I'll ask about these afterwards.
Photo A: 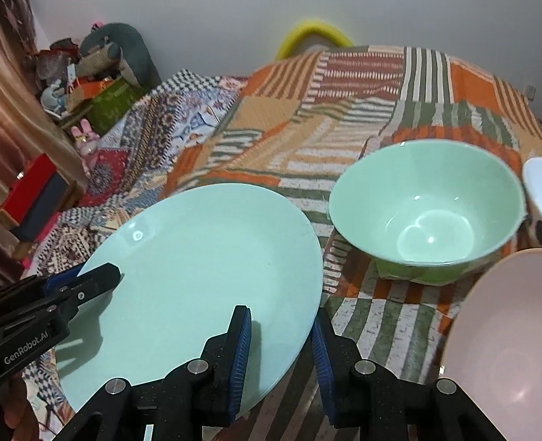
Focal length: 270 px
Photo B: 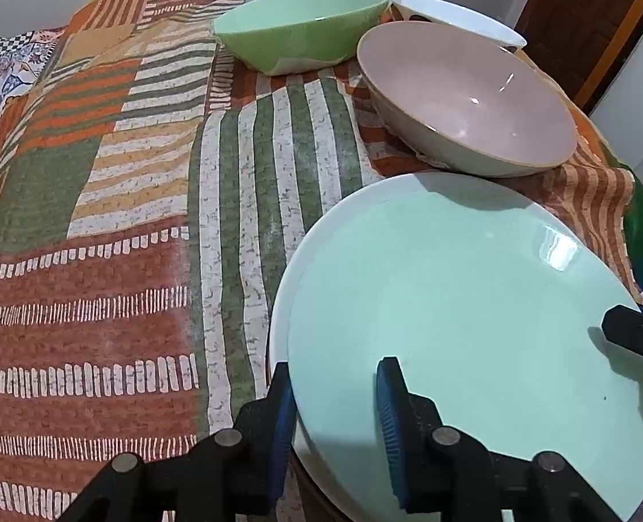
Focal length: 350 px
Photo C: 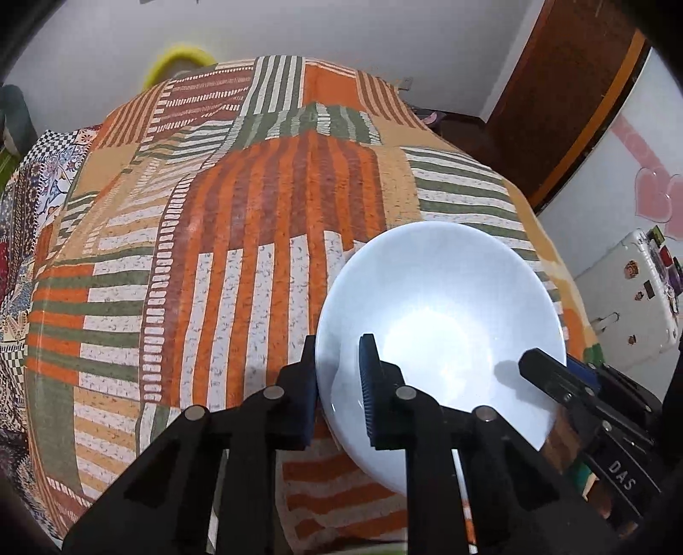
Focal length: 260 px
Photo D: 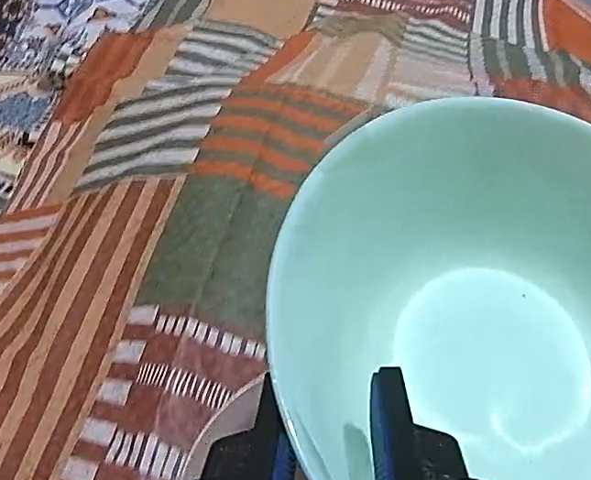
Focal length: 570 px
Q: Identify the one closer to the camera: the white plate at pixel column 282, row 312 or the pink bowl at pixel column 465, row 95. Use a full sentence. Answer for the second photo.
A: Out of the white plate at pixel column 282, row 312 and the pink bowl at pixel column 465, row 95, closest to the camera is the white plate.
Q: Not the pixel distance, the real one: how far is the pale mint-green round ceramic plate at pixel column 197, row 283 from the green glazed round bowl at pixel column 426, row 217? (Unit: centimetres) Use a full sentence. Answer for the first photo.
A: As the crow flies, the pale mint-green round ceramic plate at pixel column 197, row 283 to the green glazed round bowl at pixel column 426, row 217 is 18 cm.
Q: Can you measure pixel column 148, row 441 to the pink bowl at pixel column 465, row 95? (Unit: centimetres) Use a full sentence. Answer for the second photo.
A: The distance of pixel column 148, row 441 from the pink bowl at pixel column 465, row 95 is about 30 cm.
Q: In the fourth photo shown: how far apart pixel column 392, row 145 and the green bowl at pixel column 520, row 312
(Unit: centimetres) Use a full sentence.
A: In the real scene, pixel column 392, row 145 and the green bowl at pixel column 520, row 312 are separated by 7 cm, point to point.
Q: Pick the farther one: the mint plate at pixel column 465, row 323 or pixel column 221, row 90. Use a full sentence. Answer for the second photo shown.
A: Between the mint plate at pixel column 465, row 323 and pixel column 221, row 90, the one lying at greater depth is pixel column 221, row 90.
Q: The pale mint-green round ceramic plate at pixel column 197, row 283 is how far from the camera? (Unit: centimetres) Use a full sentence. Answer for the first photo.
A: Seen from the camera, the pale mint-green round ceramic plate at pixel column 197, row 283 lies at a depth of 16 cm.
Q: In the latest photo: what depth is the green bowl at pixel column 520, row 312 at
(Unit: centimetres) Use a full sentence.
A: In camera coordinates, the green bowl at pixel column 520, row 312 has a depth of 16 cm.
